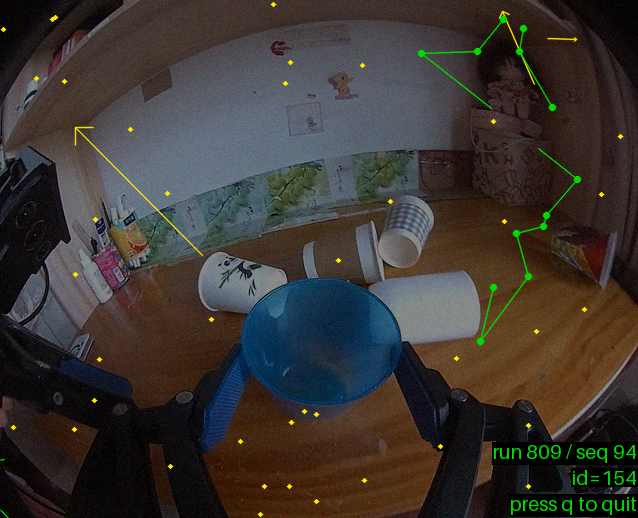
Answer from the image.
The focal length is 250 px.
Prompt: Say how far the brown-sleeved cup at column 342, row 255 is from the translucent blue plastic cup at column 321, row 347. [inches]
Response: 5.3

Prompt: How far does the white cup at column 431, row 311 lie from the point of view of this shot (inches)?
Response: 6.8

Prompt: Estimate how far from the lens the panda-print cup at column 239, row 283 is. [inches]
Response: 9.5

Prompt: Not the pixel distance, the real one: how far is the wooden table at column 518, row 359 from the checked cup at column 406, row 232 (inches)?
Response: 7.4

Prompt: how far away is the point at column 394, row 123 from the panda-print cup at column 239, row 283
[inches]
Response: 18.5

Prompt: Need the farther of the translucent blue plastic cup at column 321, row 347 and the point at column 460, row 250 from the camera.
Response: point at column 460, row 250

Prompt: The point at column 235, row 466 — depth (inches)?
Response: 5.5

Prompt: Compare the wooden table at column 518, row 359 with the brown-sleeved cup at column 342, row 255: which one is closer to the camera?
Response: wooden table

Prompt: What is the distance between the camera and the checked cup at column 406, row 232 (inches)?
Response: 10.7

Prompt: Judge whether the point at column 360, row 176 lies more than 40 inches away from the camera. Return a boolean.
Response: false

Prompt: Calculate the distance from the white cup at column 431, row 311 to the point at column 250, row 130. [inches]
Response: 19.2

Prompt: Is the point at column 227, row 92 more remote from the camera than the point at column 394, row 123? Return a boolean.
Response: false

